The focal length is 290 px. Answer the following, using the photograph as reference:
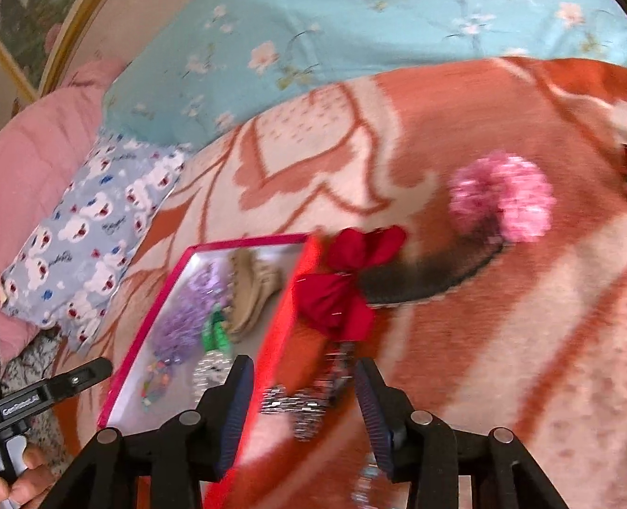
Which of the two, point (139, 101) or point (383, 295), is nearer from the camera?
point (383, 295)

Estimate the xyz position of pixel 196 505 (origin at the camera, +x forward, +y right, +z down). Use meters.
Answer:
(0.041, -0.025, 0.054)

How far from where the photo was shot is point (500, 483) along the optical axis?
0.138 ft

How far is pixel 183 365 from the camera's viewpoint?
0.281 metres

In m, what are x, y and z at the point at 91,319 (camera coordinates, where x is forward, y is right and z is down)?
(0.455, -0.455, 0.119)

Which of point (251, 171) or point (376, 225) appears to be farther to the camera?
point (251, 171)

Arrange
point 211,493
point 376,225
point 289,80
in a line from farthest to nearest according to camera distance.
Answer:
point 289,80 → point 376,225 → point 211,493

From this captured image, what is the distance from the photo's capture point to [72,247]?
441mm

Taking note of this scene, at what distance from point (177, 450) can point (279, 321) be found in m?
0.184

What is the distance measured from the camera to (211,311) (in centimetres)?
30.0

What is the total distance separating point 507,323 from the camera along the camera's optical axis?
157 millimetres

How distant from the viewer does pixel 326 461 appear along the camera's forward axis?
160mm

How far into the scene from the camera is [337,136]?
16.78 inches

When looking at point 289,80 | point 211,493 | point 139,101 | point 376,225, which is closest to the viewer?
point 211,493

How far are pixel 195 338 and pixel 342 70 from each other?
1.570 ft

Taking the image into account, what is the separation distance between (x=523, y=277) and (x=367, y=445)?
16.0 cm

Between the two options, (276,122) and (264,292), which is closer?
(264,292)

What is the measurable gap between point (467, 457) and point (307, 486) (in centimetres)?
14.6

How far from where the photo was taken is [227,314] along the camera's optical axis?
28.8 cm

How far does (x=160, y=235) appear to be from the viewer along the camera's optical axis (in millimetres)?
553

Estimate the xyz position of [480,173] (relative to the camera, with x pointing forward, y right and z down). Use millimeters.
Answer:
(215, 145, -74)

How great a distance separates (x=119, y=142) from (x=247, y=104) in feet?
1.219

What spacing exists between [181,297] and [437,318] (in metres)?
0.284
